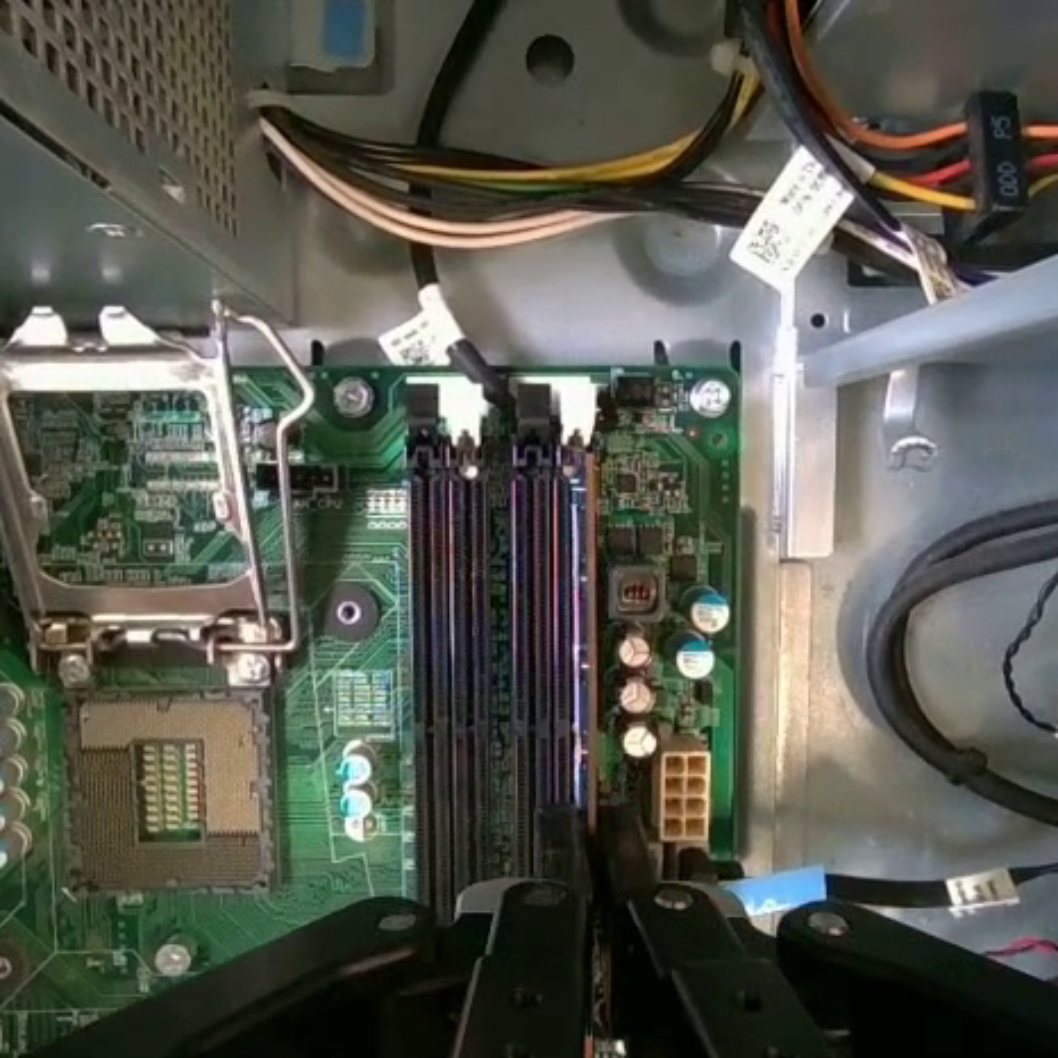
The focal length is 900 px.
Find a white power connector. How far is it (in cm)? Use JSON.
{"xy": [684, 795], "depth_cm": 17.8}
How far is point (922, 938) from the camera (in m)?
0.102
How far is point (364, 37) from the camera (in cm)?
18.3
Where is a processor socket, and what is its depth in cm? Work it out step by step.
Position in the image: (166, 784)
Edge pixels: (68, 793), (270, 788)
Span in pixels = sqrt((270 - 68)^2 + (793 - 788)^2) = 202 px
Physical span ≈ 4.1 cm
Depth = focal length * physical span / span in pixels = 900 * 4.1 / 202 = 18.3 cm
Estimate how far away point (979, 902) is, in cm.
18.2
